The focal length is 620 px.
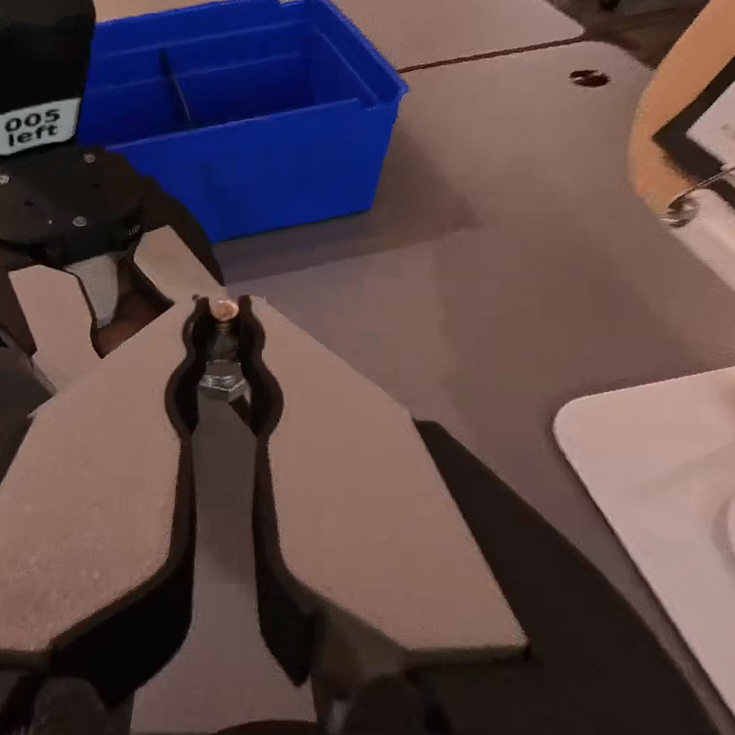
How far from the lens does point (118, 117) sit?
538 mm

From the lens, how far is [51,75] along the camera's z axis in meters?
0.215

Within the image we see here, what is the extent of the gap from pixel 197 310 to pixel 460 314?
1.109ft

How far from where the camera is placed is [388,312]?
1.441 ft

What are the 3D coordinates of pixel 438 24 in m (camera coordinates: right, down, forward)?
(0.070, -0.402, 0.753)

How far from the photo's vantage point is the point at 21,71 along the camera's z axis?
20.3 centimetres

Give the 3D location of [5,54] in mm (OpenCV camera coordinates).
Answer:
(-127, -111, 193)

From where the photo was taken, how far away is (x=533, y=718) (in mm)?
64

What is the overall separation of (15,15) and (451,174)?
0.414m

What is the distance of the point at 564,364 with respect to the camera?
424 millimetres

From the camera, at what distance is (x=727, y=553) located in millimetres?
349

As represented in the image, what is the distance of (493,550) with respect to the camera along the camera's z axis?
81mm

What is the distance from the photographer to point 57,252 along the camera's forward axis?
9.21 inches

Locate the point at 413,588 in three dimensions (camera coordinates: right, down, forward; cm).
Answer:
(0.4, 2.5, 7.4)
